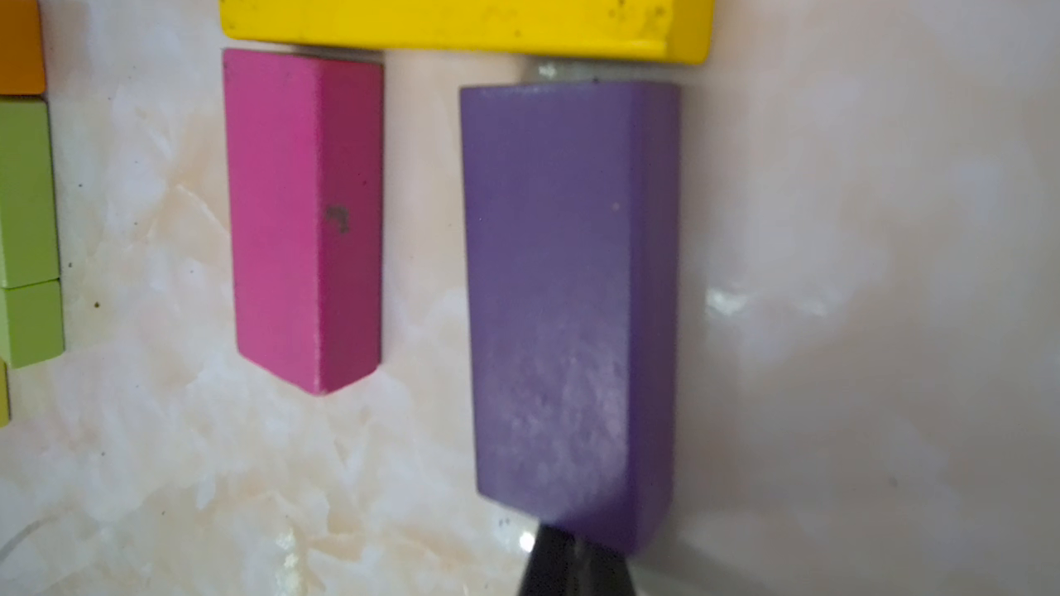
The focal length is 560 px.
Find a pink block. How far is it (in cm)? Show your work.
Position in the image: (303, 107)
Opposite edges: (303, 57), (303, 388)
Apparent size = 388 − 57 = 331 px
Real size ≈ 5.9 cm
Distance from the camera = focal length × real size / apparent size = 560 × 5.9 / 331 = 10.0 cm
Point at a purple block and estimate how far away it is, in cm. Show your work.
Position in the image: (573, 148)
Opposite edges: (570, 83), (570, 531)
Apparent size = 531 − 83 = 448 px
Real size ≈ 5.9 cm
Distance from the camera = focal length × real size / apparent size = 560 × 5.9 / 448 = 7.4 cm
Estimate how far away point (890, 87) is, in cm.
6.8
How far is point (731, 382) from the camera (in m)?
0.08
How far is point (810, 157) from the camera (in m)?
0.07
